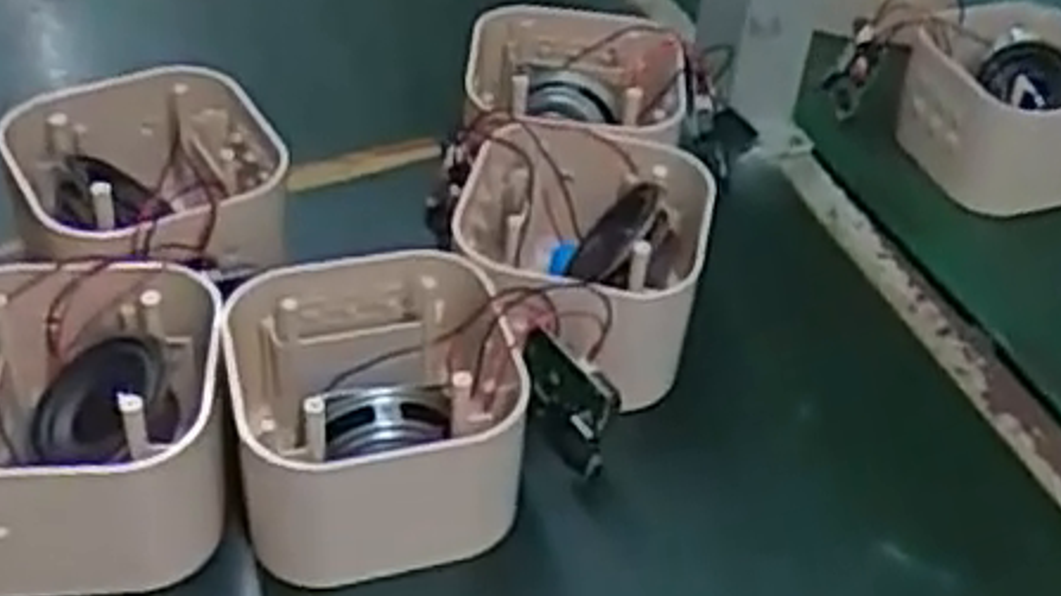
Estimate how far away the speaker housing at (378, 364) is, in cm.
46.4
